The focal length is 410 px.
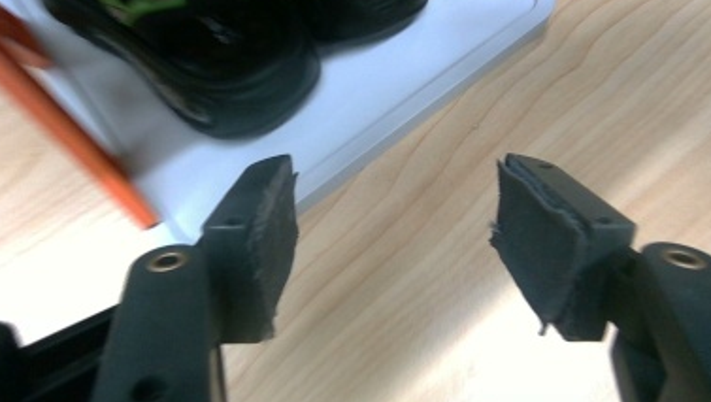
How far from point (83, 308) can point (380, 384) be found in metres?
0.129

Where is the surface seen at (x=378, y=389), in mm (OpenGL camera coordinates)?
(9, -75, -163)

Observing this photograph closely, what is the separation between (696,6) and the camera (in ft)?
0.764

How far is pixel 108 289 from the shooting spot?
18.1cm

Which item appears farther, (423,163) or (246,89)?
(423,163)

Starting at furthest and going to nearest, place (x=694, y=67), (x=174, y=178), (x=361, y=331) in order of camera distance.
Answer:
1. (x=694, y=67)
2. (x=174, y=178)
3. (x=361, y=331)

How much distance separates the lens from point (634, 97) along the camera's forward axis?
211 mm

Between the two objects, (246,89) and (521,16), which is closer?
(246,89)

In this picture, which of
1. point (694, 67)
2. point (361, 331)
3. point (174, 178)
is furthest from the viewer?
point (694, 67)

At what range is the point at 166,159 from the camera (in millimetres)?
196

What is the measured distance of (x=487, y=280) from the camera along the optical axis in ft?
0.583

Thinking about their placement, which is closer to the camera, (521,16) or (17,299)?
(17,299)

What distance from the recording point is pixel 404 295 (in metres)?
0.176

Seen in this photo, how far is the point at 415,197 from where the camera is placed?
0.632 feet

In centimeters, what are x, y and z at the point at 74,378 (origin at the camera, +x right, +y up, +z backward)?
(-4.4, -2.8, -6.6)

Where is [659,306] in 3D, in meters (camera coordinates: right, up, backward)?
(0.049, -0.017, -0.063)

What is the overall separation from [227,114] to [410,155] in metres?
0.087

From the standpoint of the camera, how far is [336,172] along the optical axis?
0.192m

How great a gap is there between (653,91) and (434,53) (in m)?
0.120

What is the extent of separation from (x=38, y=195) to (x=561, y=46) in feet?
0.917

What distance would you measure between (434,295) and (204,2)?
149 millimetres

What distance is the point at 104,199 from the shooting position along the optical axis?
0.196 m

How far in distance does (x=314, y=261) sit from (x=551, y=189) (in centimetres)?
11.6
